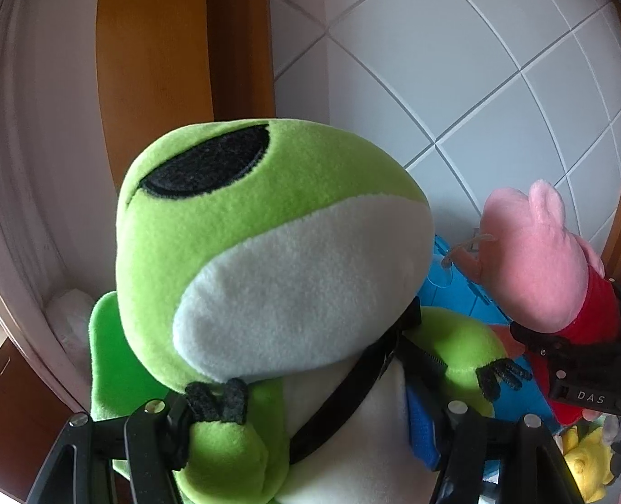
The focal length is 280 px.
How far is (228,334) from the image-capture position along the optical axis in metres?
0.07

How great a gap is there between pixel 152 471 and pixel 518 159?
3.367 ft

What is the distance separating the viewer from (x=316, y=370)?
8.7 centimetres

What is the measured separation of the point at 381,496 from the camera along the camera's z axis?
0.206 ft

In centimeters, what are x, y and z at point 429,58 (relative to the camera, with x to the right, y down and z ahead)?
(32.1, -53.1, 57.3)

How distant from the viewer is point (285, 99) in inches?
25.46

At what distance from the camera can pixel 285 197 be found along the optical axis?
0.07 m

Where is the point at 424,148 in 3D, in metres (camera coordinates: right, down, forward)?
(0.319, -0.296, 0.705)

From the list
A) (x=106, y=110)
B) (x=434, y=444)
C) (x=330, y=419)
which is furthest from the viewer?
(x=106, y=110)

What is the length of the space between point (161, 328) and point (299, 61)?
2.416ft

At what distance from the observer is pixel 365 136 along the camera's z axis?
698 mm

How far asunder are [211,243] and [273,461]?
66 mm

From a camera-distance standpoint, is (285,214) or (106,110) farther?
(106,110)

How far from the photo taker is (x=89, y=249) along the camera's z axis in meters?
0.87

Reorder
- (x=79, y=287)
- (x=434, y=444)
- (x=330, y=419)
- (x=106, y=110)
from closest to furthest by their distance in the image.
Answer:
(x=434, y=444)
(x=330, y=419)
(x=106, y=110)
(x=79, y=287)

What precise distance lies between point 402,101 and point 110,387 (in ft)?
2.61

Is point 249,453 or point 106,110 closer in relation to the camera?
point 249,453

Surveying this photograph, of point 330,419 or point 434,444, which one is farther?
point 330,419

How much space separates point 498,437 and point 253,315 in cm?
8.2

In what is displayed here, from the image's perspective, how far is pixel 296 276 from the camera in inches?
2.77

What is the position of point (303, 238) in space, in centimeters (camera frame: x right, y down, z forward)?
(-0.2, -0.3, 6.9)

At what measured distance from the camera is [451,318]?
0.11 meters

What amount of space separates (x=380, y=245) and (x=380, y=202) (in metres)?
0.01
